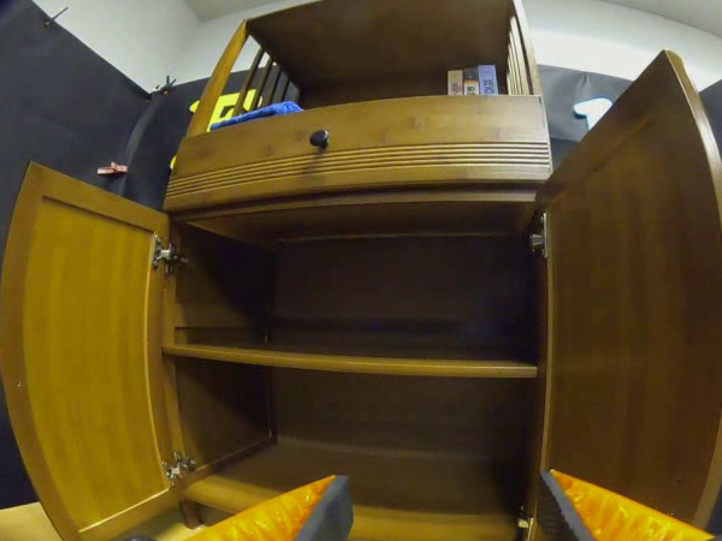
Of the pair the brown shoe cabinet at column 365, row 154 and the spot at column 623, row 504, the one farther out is the brown shoe cabinet at column 365, row 154.
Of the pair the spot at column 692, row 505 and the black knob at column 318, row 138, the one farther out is the black knob at column 318, row 138.
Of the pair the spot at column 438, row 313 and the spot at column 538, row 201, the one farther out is the spot at column 438, row 313.
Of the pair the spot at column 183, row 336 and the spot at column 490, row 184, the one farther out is the spot at column 183, row 336.
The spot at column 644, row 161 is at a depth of 0.178 meters.
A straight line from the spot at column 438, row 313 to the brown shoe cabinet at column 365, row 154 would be 0.449 meters long.
